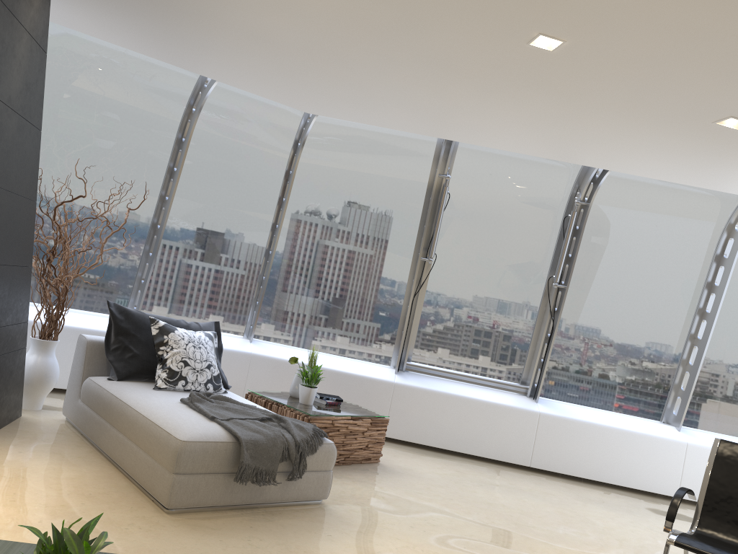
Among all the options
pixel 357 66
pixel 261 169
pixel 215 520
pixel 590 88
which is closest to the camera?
pixel 215 520

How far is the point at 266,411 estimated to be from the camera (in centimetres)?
439

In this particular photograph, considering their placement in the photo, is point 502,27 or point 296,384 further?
point 296,384

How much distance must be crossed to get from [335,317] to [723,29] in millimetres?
4952

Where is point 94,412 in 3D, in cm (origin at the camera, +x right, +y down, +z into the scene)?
(-197, 97, 457)

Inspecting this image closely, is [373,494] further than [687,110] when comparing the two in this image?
Yes

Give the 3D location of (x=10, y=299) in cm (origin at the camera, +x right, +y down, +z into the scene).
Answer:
(-232, 15, 414)

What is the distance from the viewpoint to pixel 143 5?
396 cm

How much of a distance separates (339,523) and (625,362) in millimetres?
4318

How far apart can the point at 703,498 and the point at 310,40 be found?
378 cm

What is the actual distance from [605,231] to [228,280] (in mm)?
4045

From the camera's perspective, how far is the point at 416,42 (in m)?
3.70

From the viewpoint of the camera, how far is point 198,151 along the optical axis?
6.36m

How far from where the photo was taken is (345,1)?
3.38m

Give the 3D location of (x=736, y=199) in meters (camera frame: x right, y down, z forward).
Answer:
(3.64, -0.77, 6.33)

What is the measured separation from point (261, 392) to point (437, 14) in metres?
3.57

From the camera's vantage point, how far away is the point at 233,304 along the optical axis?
23.3 feet

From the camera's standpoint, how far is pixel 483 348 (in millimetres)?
7106

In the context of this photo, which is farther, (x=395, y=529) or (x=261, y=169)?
(x=261, y=169)

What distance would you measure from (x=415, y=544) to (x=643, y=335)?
13.8 ft

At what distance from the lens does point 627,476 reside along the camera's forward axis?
6596mm

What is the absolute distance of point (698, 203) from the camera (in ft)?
21.1

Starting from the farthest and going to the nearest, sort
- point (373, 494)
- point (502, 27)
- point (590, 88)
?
point (373, 494), point (590, 88), point (502, 27)
